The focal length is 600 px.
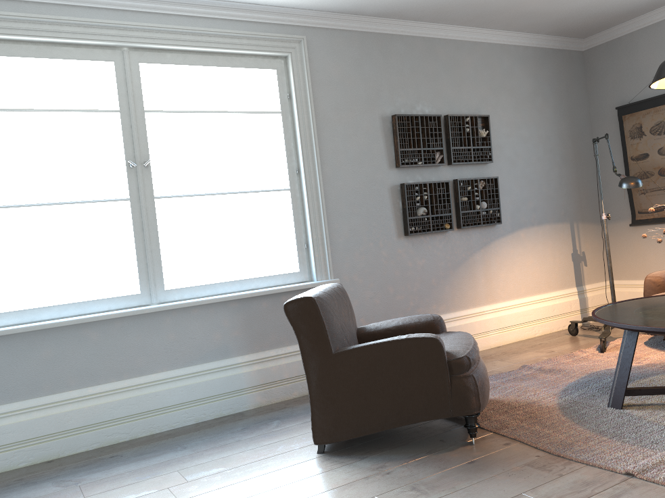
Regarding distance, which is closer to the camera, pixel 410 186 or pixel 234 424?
pixel 234 424

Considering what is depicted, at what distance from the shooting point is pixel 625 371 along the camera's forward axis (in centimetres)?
312

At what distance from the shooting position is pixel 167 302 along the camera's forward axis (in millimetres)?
3858

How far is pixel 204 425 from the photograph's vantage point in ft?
12.3

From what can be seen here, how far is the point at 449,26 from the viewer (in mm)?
4993

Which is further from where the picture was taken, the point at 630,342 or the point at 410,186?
the point at 410,186

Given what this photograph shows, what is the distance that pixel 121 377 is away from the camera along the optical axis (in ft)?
11.9

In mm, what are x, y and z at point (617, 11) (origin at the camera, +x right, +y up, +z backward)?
(2459, 2046, -5164)

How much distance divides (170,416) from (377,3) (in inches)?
126

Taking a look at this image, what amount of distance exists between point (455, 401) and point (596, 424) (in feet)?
2.41

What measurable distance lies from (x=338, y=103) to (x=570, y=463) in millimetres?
2964

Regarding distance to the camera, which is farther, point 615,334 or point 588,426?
point 615,334

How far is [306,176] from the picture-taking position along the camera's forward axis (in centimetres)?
432

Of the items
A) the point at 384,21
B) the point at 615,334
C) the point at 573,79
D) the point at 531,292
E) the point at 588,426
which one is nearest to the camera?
the point at 588,426

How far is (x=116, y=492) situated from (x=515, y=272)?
377 centimetres

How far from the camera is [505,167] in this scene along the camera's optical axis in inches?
210

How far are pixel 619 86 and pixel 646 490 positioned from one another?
4.49 meters

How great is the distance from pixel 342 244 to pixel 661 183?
10.1 feet

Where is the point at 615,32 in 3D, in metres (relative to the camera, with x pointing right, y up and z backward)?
(2.65, 2.03, -5.61)

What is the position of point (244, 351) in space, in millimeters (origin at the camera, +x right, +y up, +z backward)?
(-592, -692, -4044)

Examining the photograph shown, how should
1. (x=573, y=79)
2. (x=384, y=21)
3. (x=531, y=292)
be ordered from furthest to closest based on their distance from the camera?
(x=573, y=79) → (x=531, y=292) → (x=384, y=21)

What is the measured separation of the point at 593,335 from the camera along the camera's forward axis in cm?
514

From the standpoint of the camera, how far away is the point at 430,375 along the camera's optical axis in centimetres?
284
